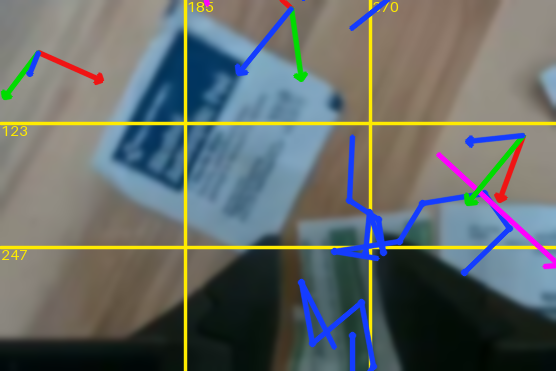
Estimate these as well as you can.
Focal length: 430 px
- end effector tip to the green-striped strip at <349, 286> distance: 9mm.
